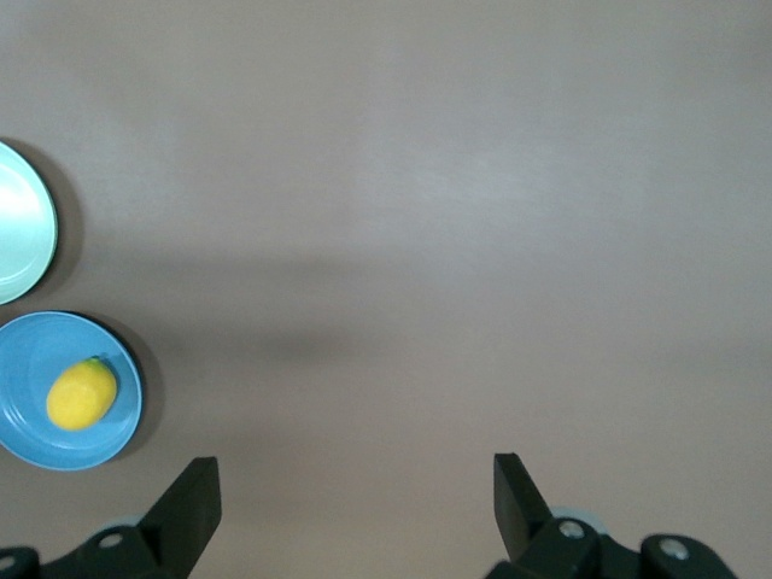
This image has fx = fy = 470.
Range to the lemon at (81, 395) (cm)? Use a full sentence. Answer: From the viewpoint of this photo, the lemon at (81, 395) is 51.3 centimetres away.
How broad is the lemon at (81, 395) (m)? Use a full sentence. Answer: The lemon at (81, 395) is approximately 0.082 metres in width.
